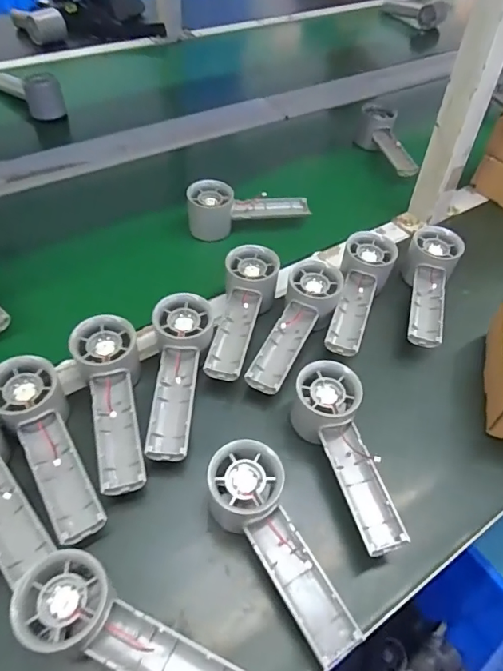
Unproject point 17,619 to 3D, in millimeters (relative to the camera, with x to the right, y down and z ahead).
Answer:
(-143, 174, 300)

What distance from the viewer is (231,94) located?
3.572ft

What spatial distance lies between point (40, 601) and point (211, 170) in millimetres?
655

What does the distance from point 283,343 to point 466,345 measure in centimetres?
20.6

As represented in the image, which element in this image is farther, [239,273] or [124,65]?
[124,65]

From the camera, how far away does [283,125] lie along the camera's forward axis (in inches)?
32.44

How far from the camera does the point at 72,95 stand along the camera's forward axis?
0.850 metres

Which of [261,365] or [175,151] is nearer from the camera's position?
[261,365]

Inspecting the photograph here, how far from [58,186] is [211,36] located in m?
0.572

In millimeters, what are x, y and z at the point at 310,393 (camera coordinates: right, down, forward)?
(52, 50, 426)

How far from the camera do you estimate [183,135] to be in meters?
0.778

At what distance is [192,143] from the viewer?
772 mm

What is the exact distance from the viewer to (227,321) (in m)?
0.495

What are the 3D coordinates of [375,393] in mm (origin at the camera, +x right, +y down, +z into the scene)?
(137, 64, 534)

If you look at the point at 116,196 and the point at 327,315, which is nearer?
the point at 327,315

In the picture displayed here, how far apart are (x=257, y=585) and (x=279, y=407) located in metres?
0.156

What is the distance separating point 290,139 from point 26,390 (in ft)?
2.017

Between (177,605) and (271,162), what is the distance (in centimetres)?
68.0

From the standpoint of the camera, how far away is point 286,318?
501 mm

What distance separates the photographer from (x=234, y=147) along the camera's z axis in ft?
2.633

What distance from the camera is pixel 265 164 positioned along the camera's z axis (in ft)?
2.687

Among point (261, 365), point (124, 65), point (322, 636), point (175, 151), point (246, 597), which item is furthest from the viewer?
point (124, 65)

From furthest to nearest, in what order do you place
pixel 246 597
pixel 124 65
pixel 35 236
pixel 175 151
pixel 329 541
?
pixel 124 65 → pixel 175 151 → pixel 35 236 → pixel 329 541 → pixel 246 597
